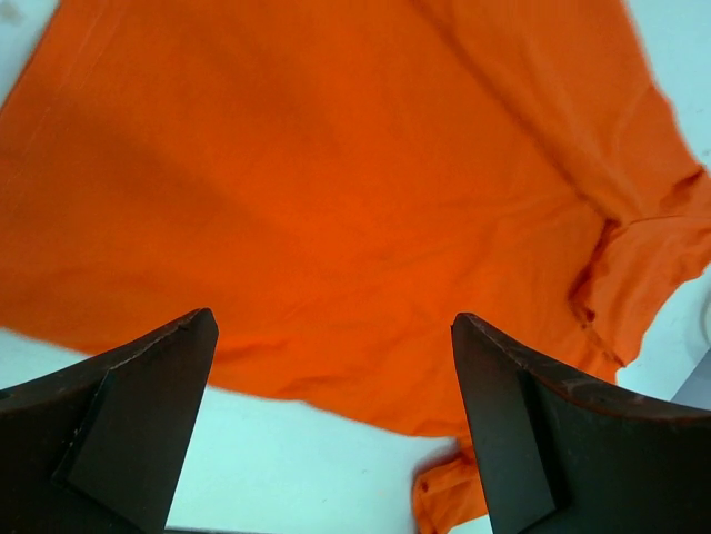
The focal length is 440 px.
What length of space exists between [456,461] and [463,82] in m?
0.318

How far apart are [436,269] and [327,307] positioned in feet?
0.264

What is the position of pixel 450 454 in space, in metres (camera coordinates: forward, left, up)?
(0.402, -0.096, -0.170)

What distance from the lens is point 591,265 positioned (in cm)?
38.1

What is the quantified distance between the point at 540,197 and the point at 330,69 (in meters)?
0.188

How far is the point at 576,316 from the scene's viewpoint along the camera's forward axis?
0.408 m

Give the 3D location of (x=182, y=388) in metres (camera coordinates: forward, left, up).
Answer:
(0.124, 0.047, -0.034)

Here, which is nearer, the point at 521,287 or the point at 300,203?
the point at 300,203

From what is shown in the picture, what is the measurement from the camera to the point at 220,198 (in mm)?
203

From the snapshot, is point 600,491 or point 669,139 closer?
point 600,491

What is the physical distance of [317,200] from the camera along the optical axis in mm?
227

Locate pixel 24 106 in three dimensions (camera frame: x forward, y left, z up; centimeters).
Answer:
(15.6, 11.7, 6.0)

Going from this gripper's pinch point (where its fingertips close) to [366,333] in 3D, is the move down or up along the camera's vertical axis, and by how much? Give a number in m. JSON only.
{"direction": "down", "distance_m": 0.023}

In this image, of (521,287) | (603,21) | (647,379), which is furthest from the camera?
(647,379)

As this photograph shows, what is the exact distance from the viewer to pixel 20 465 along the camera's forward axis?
0.064 metres

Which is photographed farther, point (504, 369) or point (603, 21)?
point (603, 21)

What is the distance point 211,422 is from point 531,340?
279mm

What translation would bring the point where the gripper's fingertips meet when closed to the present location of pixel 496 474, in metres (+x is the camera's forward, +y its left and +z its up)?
(-0.043, -0.042, -0.033)

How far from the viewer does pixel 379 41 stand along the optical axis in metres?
0.210

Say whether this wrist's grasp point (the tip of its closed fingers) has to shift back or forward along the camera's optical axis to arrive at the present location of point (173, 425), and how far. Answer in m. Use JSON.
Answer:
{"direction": "back", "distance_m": 0.031}

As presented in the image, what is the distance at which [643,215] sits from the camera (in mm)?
374

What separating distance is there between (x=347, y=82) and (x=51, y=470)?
193mm

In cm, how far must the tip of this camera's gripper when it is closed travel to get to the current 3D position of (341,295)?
11.2

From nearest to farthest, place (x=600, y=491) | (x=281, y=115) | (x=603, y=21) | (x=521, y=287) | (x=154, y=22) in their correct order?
(x=600, y=491), (x=154, y=22), (x=281, y=115), (x=603, y=21), (x=521, y=287)

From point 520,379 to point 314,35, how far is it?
0.173 meters

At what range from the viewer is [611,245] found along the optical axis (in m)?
0.371

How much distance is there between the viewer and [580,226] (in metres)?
0.352
